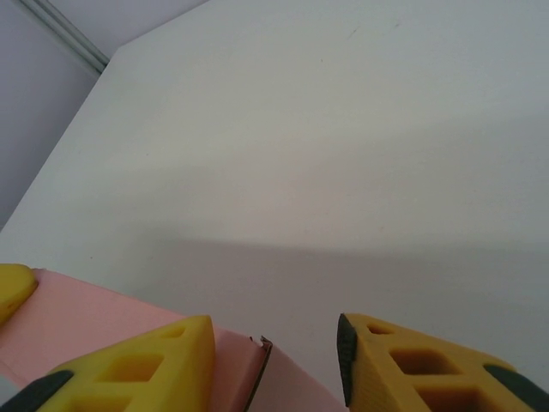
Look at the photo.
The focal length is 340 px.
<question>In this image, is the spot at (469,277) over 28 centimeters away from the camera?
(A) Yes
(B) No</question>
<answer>(B) No</answer>
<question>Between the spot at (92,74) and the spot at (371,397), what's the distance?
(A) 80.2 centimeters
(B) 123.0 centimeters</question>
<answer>(A) 80.2 centimeters</answer>
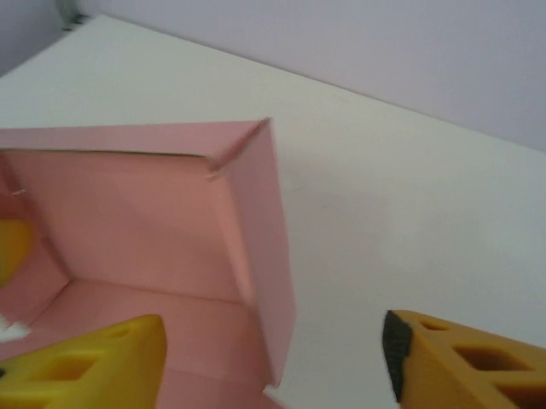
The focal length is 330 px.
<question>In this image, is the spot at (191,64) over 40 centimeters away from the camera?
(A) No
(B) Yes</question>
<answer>(B) Yes</answer>
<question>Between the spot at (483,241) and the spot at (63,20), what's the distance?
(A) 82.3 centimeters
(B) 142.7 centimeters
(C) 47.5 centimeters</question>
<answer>(A) 82.3 centimeters</answer>
